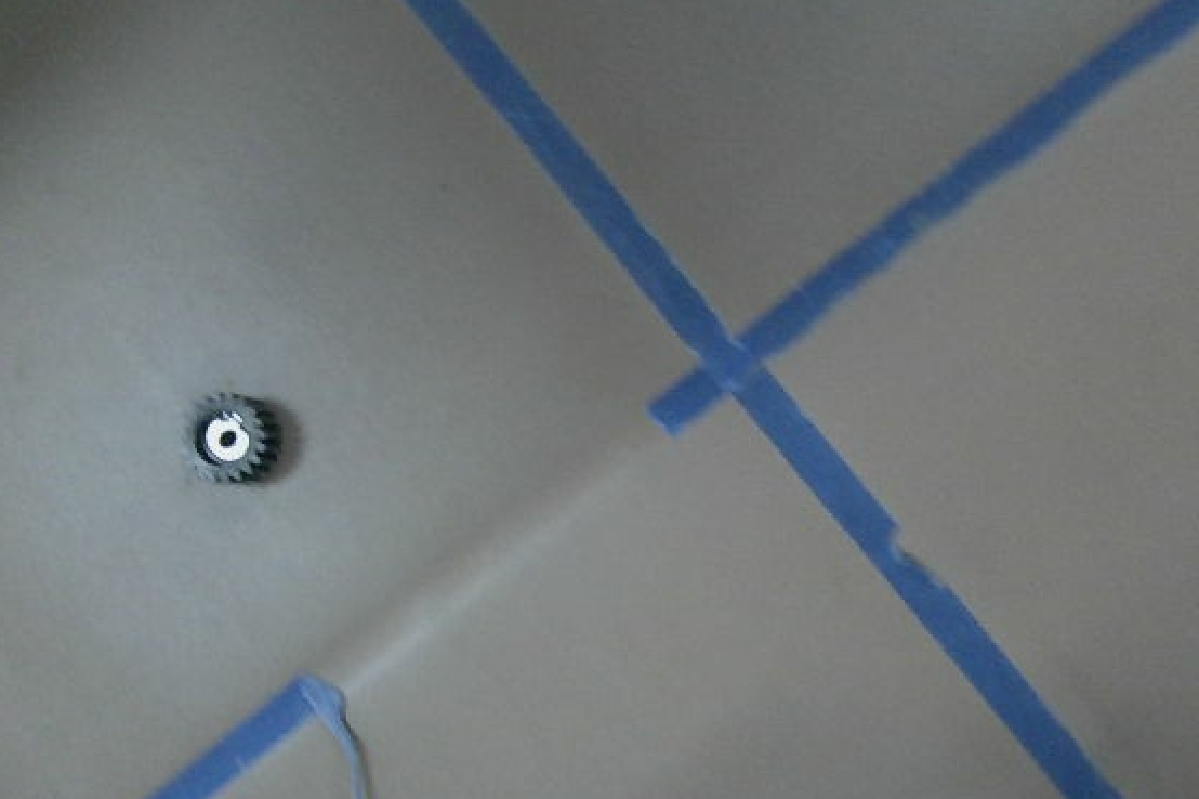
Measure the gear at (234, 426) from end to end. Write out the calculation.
Real span ≈ 2.1 cm
Edges: (234, 395), (234, 481)
Apparent span = 481 − 395 = 86 px
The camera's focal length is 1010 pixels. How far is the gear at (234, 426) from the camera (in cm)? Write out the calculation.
Depth = focal length × real span / apparent span = 1010 × 2.1 / 86 = 24.7 cm
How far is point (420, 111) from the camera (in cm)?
24.1
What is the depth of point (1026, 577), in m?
0.23
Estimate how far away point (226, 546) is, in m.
0.25
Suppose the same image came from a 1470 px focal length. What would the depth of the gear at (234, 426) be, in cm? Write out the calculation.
Depth = focal length × real span / apparent span = 1470 × 2.1 / 86 = 35.9 cm
